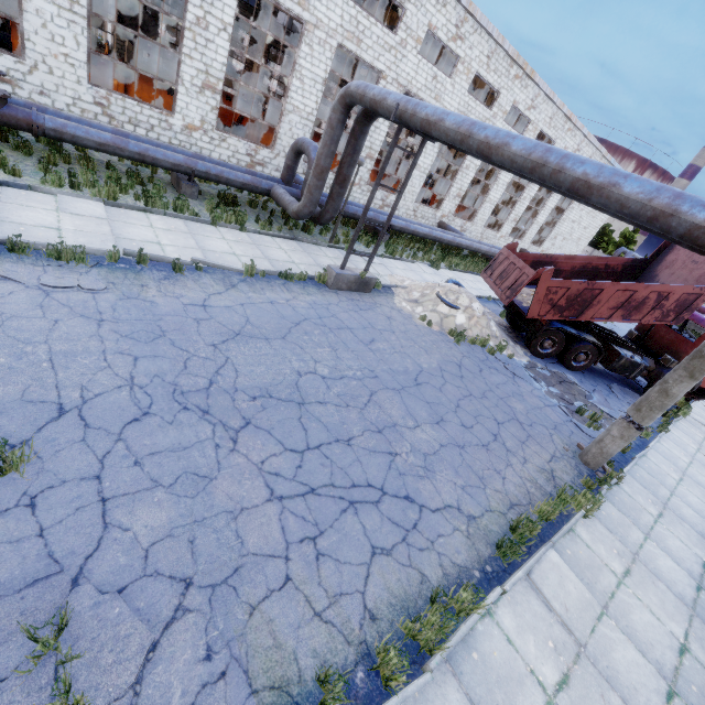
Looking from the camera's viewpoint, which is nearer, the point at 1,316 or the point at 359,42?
the point at 1,316

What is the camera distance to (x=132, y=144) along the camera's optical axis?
35.7 ft

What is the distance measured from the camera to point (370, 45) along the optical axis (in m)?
16.6

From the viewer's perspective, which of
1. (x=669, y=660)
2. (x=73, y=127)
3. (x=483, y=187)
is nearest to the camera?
(x=669, y=660)

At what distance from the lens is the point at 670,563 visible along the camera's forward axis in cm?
691

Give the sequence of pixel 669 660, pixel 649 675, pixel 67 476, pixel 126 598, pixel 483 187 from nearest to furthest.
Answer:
pixel 126 598
pixel 67 476
pixel 649 675
pixel 669 660
pixel 483 187

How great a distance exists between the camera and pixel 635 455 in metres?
10.2

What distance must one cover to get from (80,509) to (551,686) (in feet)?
18.9

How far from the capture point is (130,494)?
4.07m

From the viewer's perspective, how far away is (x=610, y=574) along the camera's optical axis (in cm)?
604

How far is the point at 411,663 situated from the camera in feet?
12.5

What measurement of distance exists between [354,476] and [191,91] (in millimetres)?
16565

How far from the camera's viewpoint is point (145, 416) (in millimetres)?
4941

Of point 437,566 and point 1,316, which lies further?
point 1,316

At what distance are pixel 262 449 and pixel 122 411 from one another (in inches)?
78.0

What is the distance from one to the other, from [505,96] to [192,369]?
26.7 meters

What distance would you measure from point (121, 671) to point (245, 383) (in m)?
3.92

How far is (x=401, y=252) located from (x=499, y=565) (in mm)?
14962

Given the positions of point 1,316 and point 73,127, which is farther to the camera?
point 73,127

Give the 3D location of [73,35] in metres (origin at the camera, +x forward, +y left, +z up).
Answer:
(11.73, 9.29, 10.54)

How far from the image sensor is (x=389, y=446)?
6410mm

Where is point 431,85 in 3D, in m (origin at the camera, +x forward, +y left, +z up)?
(19.48, -4.35, 14.77)

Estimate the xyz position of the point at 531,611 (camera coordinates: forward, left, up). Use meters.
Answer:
(4.88, -2.48, -3.59)
